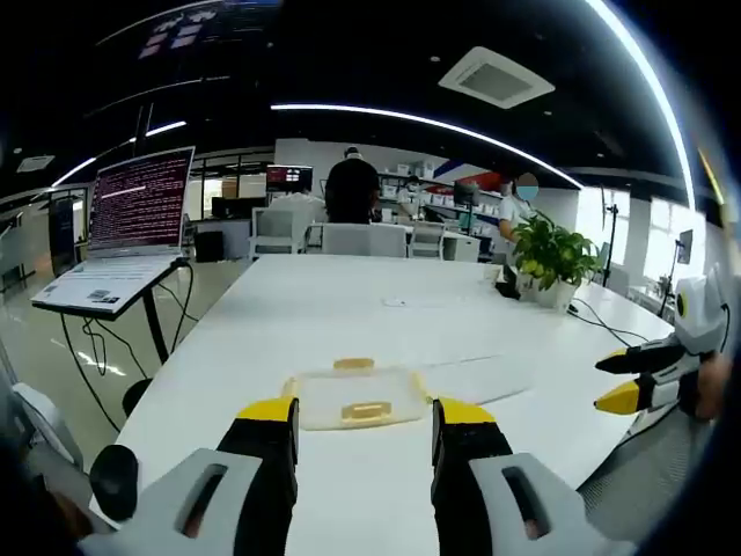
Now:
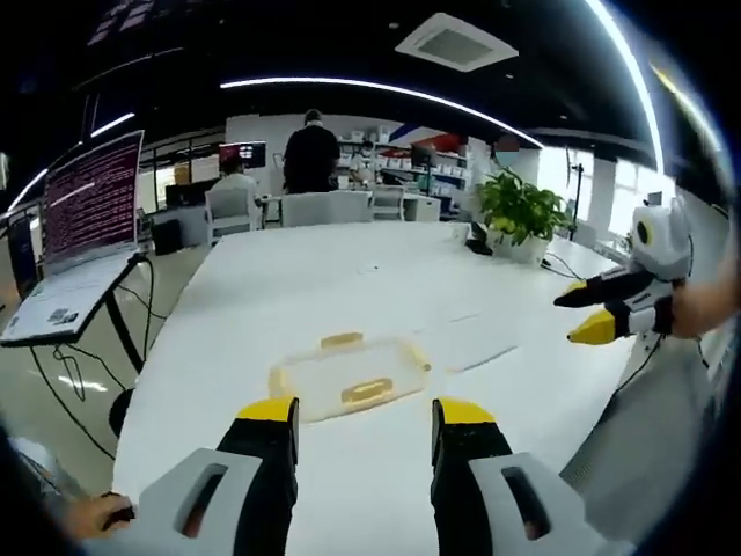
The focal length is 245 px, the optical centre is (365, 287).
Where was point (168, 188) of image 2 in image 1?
[214, 199]
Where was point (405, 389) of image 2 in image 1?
[405, 416]
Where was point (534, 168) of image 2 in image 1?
[573, 209]
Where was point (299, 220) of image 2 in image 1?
[338, 248]
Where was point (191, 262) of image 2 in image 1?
[230, 274]
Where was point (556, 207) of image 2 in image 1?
[586, 251]
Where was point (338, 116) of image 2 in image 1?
[385, 148]
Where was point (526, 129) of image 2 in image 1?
[565, 168]
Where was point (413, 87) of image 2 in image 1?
[455, 122]
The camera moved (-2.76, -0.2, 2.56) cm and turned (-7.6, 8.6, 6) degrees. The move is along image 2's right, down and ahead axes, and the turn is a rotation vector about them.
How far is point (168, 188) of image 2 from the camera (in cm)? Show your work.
Same point in image 1: (214, 199)
Lens distortion: too large to triangulate
Estimated depth: about 355.8 cm
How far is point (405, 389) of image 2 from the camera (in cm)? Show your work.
Same point in image 1: (405, 416)
Lens distortion: too large to triangulate
Estimated depth: about 28.1 cm
